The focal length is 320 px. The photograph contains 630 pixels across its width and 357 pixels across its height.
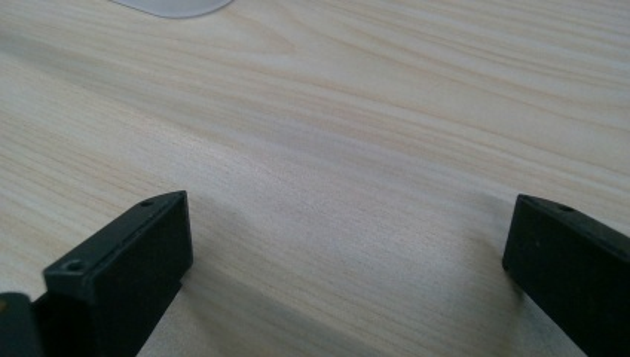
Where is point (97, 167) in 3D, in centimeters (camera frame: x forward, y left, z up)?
(15.2, 10.3, 0.5)

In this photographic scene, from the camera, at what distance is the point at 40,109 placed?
0.169m

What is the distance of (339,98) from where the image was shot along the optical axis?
0.542 feet

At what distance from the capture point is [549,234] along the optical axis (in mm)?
80

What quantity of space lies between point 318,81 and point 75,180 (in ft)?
0.418

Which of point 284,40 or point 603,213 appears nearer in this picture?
point 603,213

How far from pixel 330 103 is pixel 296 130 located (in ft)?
0.076

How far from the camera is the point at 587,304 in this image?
2.76 inches

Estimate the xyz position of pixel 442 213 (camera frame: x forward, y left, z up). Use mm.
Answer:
(137, -54, -15)

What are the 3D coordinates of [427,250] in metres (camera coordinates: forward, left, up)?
(0.130, -0.045, -0.029)

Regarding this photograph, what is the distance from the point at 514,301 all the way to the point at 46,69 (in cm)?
26.0

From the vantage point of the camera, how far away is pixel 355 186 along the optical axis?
14.3 cm

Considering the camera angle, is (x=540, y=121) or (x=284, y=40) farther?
(x=284, y=40)

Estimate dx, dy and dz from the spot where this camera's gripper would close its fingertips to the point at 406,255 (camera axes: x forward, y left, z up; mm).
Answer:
(17, -28, -24)

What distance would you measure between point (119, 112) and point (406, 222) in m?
0.152

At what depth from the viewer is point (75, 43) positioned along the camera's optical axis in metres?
0.190

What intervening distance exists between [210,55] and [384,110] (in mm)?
102

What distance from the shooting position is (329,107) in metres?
0.163

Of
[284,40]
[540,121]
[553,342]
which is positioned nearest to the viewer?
[553,342]

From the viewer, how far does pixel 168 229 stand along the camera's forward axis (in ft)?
0.269

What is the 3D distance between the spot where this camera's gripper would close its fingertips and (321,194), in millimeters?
30

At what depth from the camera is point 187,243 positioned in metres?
0.094

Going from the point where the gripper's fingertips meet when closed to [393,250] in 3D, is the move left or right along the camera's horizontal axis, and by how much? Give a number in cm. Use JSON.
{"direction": "right", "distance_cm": 2.3}

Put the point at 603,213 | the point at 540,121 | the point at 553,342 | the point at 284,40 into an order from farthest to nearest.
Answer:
the point at 284,40, the point at 540,121, the point at 603,213, the point at 553,342

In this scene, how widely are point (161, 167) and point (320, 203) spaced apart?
0.077 meters

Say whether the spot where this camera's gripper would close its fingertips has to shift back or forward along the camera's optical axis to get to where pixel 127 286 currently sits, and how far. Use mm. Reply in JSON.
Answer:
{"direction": "back", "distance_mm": 47}

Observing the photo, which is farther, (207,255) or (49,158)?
(49,158)
